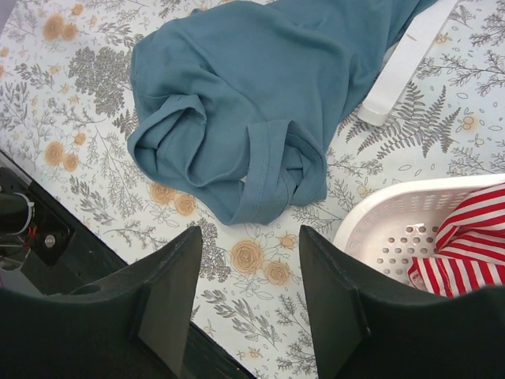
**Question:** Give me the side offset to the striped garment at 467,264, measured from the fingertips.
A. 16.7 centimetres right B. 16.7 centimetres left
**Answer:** A

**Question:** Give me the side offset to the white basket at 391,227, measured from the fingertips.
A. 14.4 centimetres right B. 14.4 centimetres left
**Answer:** A

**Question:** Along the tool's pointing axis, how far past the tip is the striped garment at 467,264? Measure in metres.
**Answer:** 0.030 metres

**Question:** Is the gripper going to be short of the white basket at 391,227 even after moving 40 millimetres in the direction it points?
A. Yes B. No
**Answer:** A

